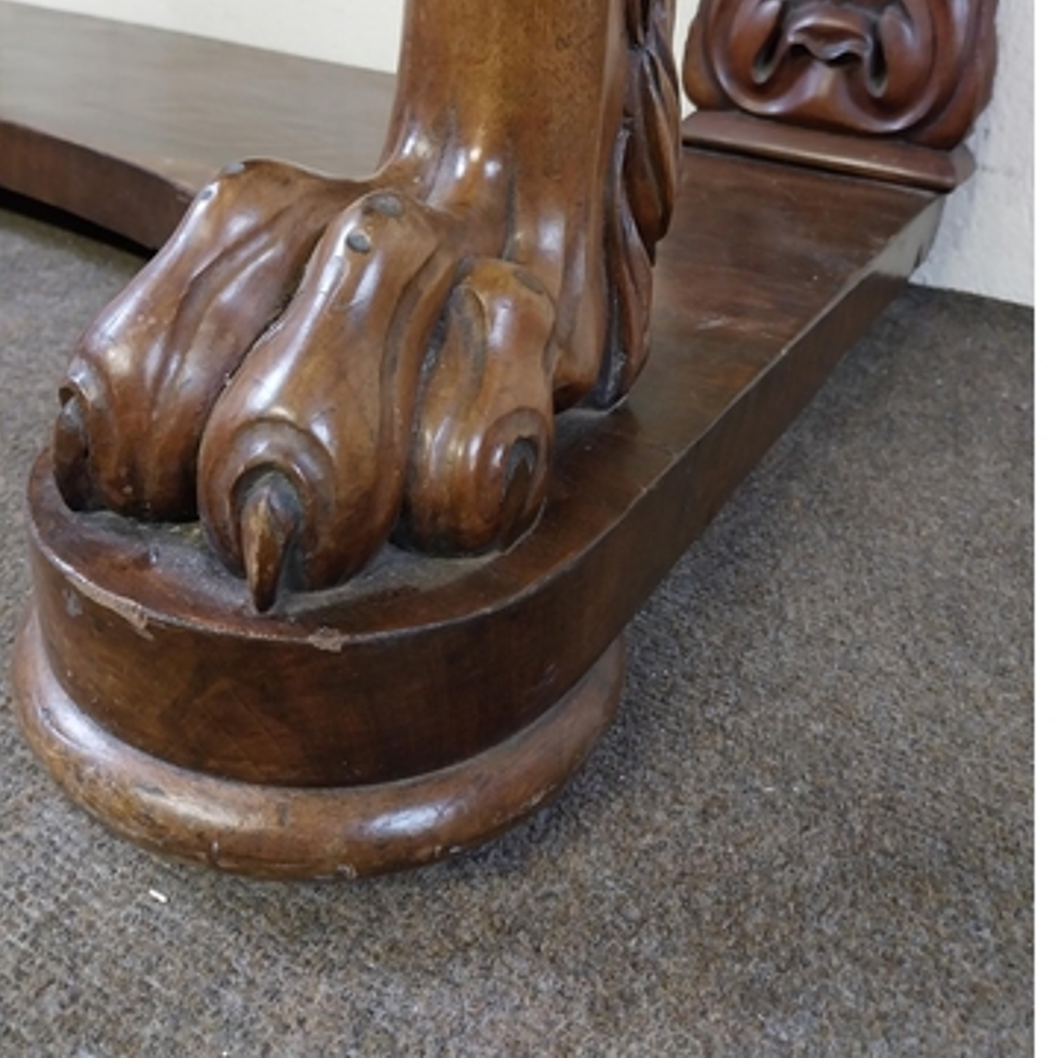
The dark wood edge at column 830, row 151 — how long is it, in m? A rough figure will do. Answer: Probably 0.13 m.
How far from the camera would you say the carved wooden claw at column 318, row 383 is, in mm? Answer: Its depth is about 485 mm.
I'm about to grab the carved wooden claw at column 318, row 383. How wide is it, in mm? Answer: Best guess: 120 mm.
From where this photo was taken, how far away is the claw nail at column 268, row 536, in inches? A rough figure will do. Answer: Close to 19 in.
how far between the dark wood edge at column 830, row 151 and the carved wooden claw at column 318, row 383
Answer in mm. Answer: I get 476 mm.
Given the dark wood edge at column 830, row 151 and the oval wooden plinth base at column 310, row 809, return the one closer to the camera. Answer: The oval wooden plinth base.
